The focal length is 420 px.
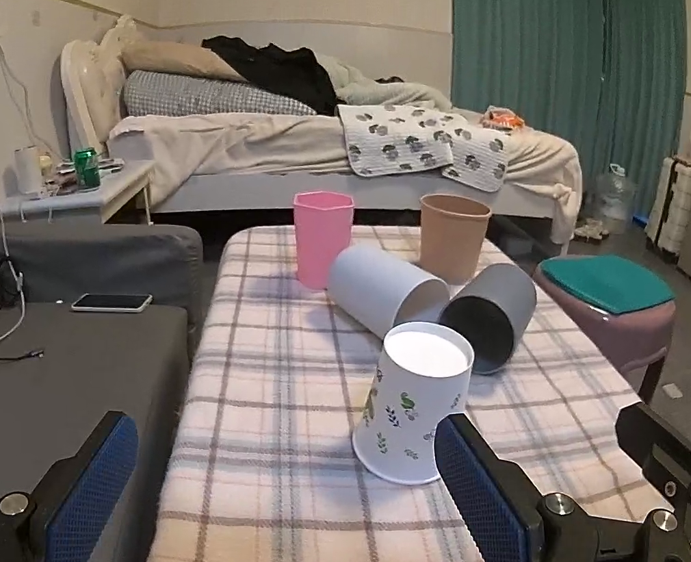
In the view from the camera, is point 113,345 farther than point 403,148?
No

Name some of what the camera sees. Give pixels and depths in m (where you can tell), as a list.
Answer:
- plaid-covered table [301,520]: 0.209 m
- phone [111,303]: 0.755 m
- white cup [386,289]: 0.346 m
- pink cup [323,245]: 0.438 m
- dark grey cup [492,317]
- tan cup [453,241]: 0.479 m

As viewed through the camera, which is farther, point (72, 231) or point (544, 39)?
point (544, 39)

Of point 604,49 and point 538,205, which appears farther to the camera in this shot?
point 604,49

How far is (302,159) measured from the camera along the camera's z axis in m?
1.496

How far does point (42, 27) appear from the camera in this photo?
3.244 feet

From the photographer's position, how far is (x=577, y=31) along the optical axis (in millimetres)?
2782

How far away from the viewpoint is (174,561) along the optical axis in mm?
172

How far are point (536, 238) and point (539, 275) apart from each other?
56.12 inches

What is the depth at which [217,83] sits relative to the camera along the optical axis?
1.546 metres

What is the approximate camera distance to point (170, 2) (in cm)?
229.2

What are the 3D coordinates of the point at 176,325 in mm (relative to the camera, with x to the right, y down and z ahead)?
(-314, 82, 736)

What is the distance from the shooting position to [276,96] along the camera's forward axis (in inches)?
60.88

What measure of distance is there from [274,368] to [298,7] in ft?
9.633

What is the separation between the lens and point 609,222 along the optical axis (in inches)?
99.04

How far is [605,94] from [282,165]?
3.337 meters

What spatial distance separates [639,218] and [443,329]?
3427mm

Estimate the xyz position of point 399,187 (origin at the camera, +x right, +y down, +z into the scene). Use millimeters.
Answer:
(209, -356, 1576)
